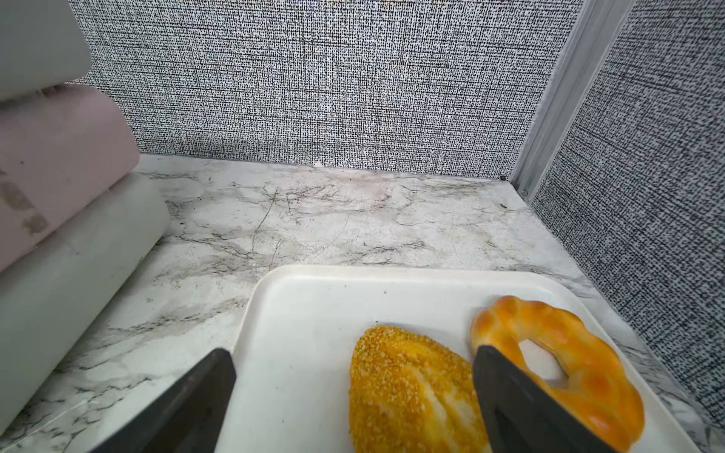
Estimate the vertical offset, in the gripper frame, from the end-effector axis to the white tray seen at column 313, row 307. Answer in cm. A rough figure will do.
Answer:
down 8 cm
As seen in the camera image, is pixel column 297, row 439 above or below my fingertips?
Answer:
below
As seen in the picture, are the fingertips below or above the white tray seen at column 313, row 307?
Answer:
below
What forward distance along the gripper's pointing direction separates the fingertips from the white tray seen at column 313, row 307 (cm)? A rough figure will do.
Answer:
11 cm
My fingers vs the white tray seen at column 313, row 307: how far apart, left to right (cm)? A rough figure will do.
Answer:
left 4 cm
